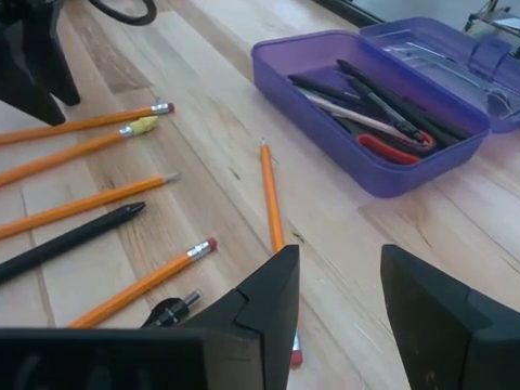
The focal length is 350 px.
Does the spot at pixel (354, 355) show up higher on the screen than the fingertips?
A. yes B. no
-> B
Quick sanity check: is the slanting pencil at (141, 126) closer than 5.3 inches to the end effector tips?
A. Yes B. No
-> B
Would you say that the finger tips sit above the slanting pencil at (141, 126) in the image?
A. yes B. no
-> B
